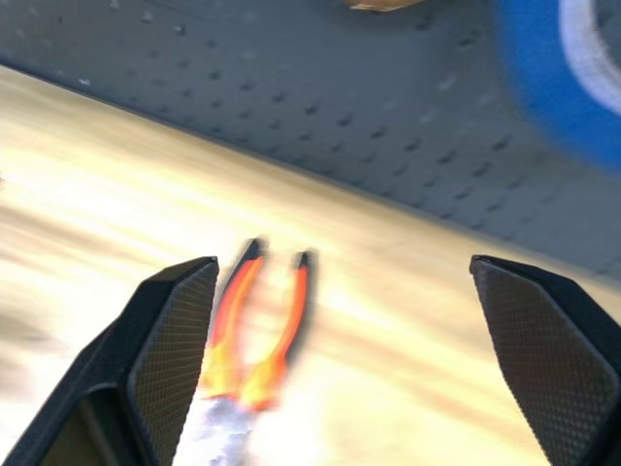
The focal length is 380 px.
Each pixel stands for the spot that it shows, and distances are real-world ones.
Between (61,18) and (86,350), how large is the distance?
27.9 centimetres

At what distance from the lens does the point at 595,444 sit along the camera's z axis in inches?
2.41

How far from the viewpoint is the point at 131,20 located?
0.237m

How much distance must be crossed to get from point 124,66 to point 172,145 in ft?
0.205

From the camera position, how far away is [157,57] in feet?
0.830

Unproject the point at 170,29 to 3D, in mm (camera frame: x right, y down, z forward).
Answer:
(-84, -126, 235)

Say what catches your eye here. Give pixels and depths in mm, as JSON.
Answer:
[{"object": "pliers", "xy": [290, 331], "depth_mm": 235}]

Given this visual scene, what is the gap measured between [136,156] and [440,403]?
272 millimetres

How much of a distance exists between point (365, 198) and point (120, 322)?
253 millimetres

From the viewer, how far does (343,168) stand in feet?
0.938

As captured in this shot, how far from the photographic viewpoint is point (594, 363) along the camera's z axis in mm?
61

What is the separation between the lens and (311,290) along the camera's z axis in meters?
0.254

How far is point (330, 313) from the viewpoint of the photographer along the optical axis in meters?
0.248

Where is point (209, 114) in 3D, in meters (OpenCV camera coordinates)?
(-0.071, -0.087, 0.280)

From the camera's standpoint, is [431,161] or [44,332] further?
[431,161]

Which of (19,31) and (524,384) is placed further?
(19,31)

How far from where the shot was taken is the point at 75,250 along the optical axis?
0.801ft

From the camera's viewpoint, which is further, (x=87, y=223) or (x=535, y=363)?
(x=87, y=223)
